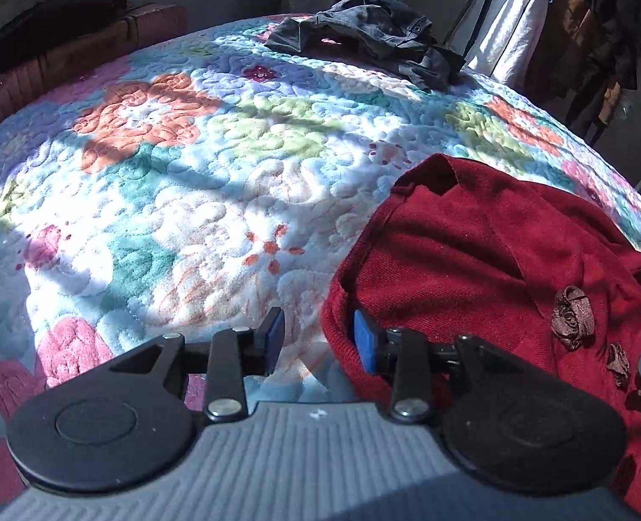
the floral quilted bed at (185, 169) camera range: 237 millimetres
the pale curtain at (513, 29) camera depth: 573 millimetres
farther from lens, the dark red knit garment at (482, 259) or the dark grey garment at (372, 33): The dark grey garment
